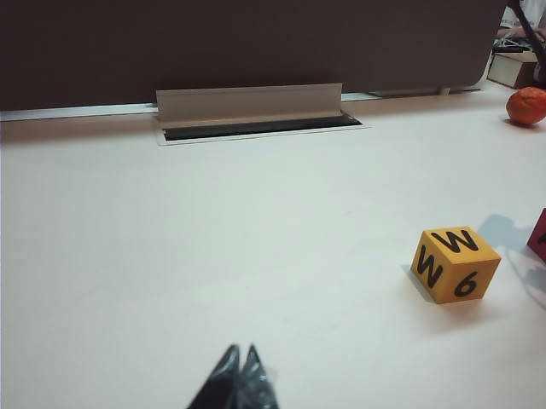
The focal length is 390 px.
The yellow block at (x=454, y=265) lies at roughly 334 mm from the camera.
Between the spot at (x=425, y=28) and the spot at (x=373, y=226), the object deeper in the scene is the spot at (x=425, y=28).
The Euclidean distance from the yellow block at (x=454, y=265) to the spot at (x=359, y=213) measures 161 mm.
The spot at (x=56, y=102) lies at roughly 658 mm from the camera.
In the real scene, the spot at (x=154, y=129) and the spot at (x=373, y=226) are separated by 416 mm, point to point.
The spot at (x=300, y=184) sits 537 mm from the camera.
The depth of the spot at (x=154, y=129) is 667 mm.
